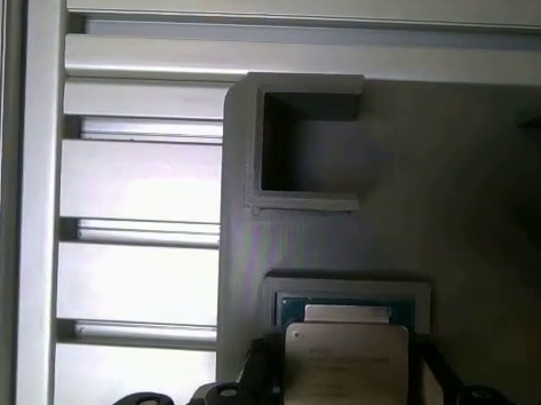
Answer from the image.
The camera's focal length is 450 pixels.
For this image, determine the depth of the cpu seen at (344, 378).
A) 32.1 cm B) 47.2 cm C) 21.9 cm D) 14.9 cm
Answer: D
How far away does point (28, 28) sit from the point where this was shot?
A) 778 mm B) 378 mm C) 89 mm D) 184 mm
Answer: D
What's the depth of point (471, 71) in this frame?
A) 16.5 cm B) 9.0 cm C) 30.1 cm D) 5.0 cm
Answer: A
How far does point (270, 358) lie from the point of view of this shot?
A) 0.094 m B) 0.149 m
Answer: B
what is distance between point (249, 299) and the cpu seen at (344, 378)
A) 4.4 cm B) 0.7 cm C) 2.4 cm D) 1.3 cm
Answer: A
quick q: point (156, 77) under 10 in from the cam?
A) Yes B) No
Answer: A
